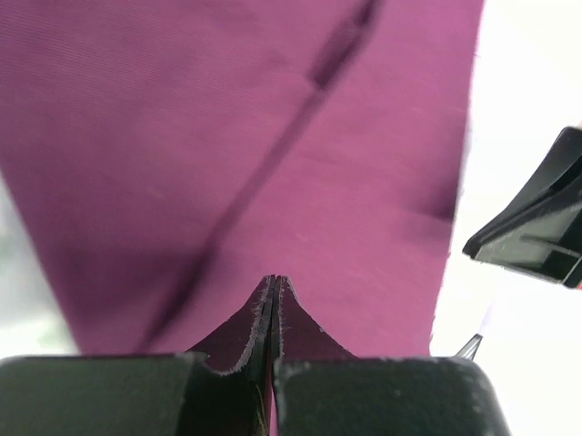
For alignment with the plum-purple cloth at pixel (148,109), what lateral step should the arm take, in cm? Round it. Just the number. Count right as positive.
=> -4
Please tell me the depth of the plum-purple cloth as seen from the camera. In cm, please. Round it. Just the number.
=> 13
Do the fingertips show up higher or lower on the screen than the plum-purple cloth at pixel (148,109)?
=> lower
